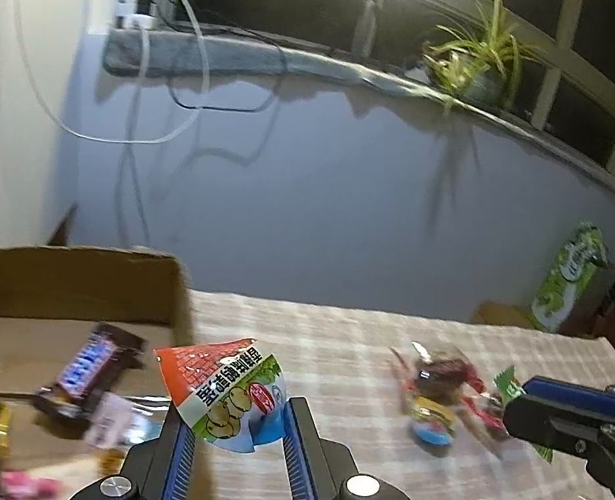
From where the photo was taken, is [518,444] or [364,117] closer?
[518,444]

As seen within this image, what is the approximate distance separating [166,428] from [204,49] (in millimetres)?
632

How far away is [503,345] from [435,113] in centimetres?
47.5

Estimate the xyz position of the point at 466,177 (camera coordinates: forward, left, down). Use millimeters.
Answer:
(798, -334, -157)

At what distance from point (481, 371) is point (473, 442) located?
9.2 centimetres

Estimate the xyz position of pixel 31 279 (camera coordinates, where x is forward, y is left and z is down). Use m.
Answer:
(0.244, 0.198, 0.016)

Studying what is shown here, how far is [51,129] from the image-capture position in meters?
0.497

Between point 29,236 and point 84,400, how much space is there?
39.4 cm

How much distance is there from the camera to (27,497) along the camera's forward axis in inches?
4.82

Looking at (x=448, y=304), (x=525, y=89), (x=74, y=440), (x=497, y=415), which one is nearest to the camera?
(x=74, y=440)

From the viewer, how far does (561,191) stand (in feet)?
2.789

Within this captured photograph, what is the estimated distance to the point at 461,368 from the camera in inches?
11.99

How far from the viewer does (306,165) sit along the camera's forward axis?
2.410 ft

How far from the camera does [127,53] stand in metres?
0.556

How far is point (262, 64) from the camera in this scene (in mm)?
620

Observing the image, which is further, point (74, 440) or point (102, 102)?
point (102, 102)

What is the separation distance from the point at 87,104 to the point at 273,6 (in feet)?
3.034

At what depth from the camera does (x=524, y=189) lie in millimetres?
834

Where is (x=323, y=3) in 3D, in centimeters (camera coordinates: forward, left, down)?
(125.5, -9.3, -87.6)

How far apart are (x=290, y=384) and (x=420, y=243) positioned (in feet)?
2.119

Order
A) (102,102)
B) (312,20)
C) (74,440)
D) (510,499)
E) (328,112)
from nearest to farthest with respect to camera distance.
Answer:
(74,440) < (510,499) < (102,102) < (328,112) < (312,20)

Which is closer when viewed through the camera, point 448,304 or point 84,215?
point 84,215

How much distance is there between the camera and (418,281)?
91.7 centimetres
